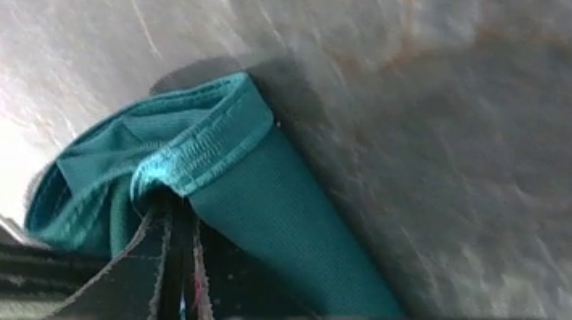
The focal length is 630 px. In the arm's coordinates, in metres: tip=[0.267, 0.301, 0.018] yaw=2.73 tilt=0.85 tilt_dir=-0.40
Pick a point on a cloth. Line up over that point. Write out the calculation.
Cloth: pixel (208, 143)
Where the gripper would land: (211, 185)
Offset right in the picture ≈ 0.013 m
Offset up in the picture ≈ 0.042 m
Picture right, in the arm's axes = (cos(yaw), sin(yaw)) = (cos(2.73), sin(2.73)) = (-0.916, 0.400)
Picture up, in the arm's axes = (-sin(yaw), cos(yaw)) = (-0.400, -0.916)
Move = offset right × picture right + offset up × picture up = 0.013 × (-0.916, 0.400) + 0.042 × (-0.400, -0.916) = (-0.029, -0.033) m
New position = tip + move = (0.267, 0.301) + (-0.029, -0.033) = (0.238, 0.268) m
Distance to move = √((-0.029)² + (-0.033)²) = 0.044 m
Lined up to begin with (within 0.02 m)? 0.044 ≥ 0.02, so no
